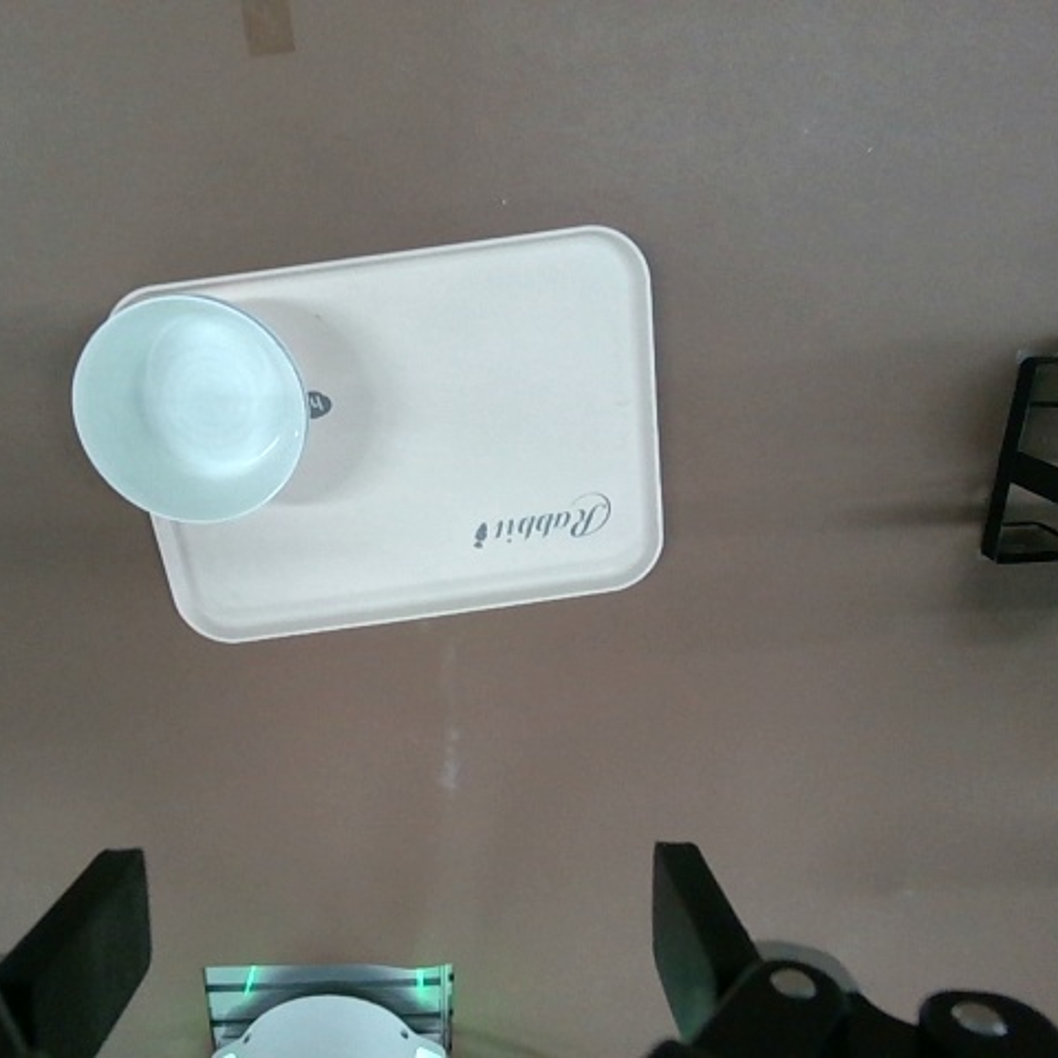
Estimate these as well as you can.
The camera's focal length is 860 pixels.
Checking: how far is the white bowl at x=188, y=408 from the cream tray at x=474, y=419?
About 164 mm.
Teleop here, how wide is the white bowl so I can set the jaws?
About 121 mm.
